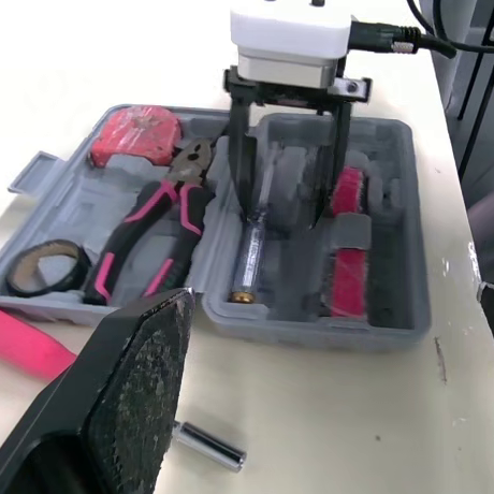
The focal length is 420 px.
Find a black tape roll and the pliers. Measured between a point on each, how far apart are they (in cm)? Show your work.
Black tape roll: at (25, 265), depth ≈ 24.4 cm
Pliers: at (183, 187), depth ≈ 26.9 cm
Offset across the image ≈ 9.9 cm
Depth offset = 26.9 − 24.4 = 2.5 cm
Distance = √(offset across the image² + depth offset²) = √(9.9² + 2.5²) = 10.2 cm
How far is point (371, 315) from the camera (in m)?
0.22
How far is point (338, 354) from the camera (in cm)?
22.3
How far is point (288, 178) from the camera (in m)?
0.29
